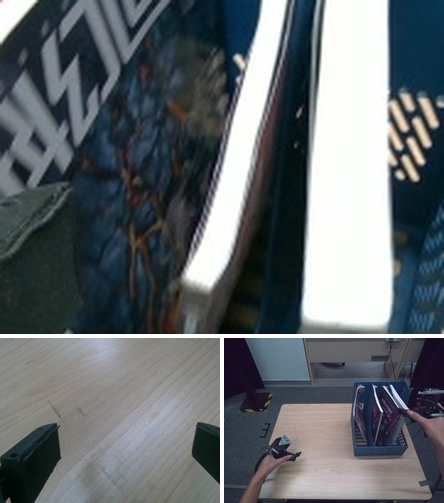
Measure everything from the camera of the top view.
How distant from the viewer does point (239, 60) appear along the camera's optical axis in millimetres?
334

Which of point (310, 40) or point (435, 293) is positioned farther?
point (435, 293)

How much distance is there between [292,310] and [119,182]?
187 mm

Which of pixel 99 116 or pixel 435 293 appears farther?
pixel 435 293

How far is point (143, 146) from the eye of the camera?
0.819ft

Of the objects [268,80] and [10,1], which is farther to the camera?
[10,1]

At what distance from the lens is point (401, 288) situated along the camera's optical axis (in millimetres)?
368

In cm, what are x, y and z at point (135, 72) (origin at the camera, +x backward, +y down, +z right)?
(-23.2, -4.0, -3.6)

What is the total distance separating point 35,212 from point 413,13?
0.762 feet

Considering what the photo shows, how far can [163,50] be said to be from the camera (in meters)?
0.252

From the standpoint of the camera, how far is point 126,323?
0.841 feet

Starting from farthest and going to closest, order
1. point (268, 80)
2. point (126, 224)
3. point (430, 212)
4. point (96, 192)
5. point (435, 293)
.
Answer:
point (430, 212) > point (435, 293) > point (126, 224) > point (96, 192) > point (268, 80)

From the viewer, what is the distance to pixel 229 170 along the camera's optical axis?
0.408 ft

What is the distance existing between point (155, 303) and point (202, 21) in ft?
0.498

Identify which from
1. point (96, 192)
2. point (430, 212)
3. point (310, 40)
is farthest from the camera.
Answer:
point (430, 212)

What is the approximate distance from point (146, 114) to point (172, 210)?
66mm

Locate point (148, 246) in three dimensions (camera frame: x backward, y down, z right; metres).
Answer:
(-0.268, 0.040, -0.036)

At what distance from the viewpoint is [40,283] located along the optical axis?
0.269ft

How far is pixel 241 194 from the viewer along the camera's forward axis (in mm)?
120

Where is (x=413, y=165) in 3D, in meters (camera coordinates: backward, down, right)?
(-0.348, -0.001, 0.129)

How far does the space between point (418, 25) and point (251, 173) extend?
18.3 cm

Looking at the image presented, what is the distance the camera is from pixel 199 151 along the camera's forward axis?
12.69 inches

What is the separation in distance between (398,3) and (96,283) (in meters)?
0.193
